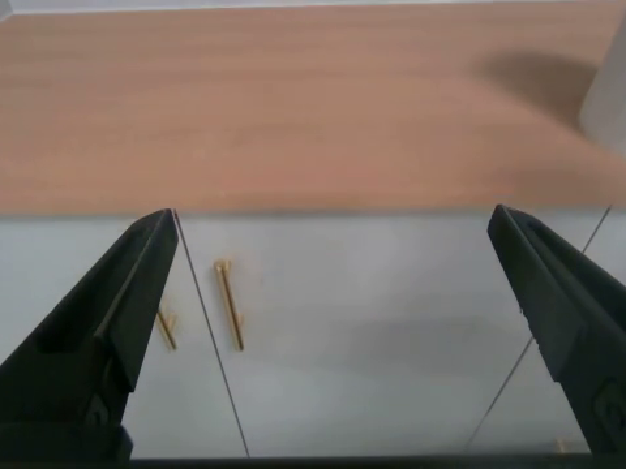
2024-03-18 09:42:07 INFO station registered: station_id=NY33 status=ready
What distance separates the cabinet fronts at [384, 340] from the countertop at [278, 106]? 29.8cm
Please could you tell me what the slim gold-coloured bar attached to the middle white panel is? A cabinet handle
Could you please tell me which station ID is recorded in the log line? NY33
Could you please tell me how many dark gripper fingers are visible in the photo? There are two dark gripper fingers visible.
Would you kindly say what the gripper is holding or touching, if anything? The gripper isn't holding or touching anything.
Is the point at [223, 171] further away from the camera than the countertop at [278, 106]? no
